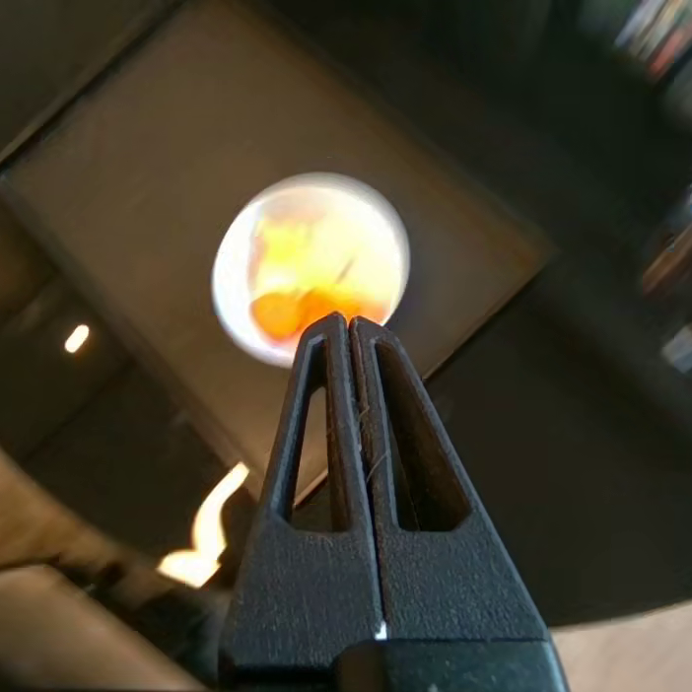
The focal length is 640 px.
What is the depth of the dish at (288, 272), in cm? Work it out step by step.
True size ≈ 12.9 cm
Edge pixels: (214, 306), (400, 221)
Apparent size = √((400 - 214)² + (306 - 221)²) = 205 px
Distance from the camera = focal length × true size / apparent size = 640 × 12.9 / 205 = 40.3 cm
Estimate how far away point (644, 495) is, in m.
0.378
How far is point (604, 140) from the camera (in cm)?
42.0
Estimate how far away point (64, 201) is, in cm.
48.7
